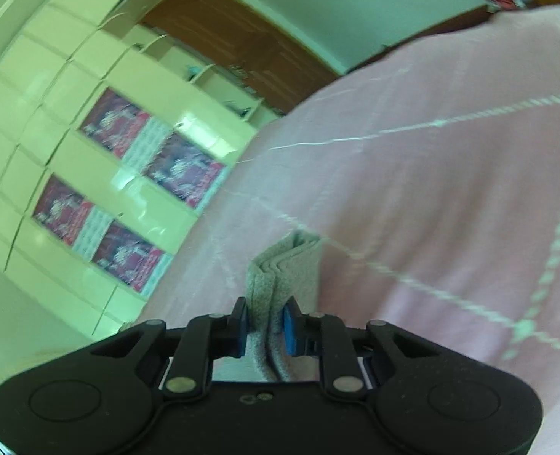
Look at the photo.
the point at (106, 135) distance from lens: 64in
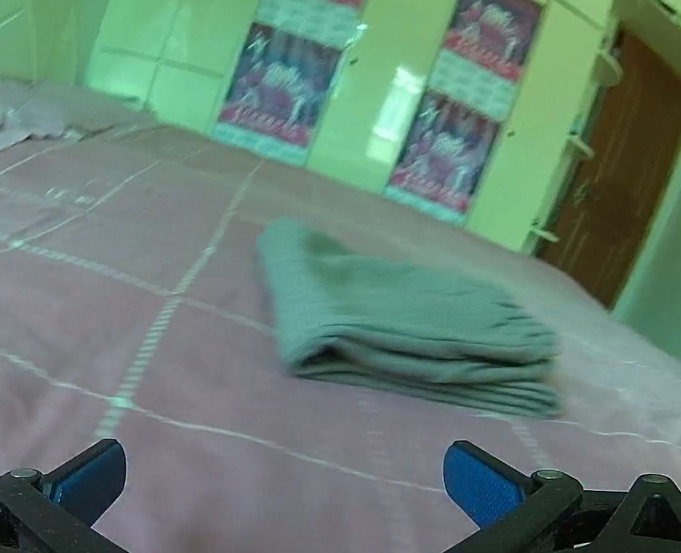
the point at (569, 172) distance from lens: 98in
